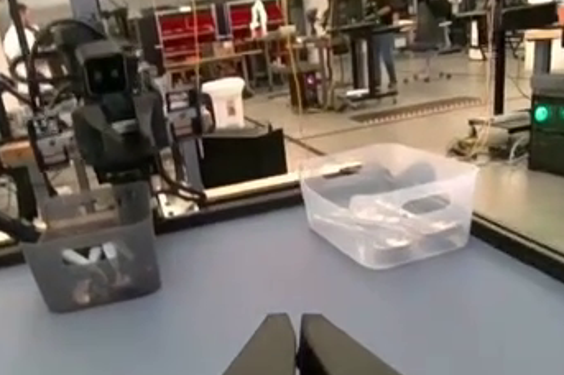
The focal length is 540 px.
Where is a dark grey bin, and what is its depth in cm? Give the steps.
Location: (83, 282)
Edge pixels: (26, 260), (153, 238)
Size in pixels = √((153 − 26)² + (260 − 238)²) = 129 px
True size ≈ 12.7 cm
Distance from the camera = focal length × true size ÷ size in pixels = 540 × 12.7 ÷ 129 = 53.2 cm
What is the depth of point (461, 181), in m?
0.53
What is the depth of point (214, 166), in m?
2.50
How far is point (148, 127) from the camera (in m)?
0.54
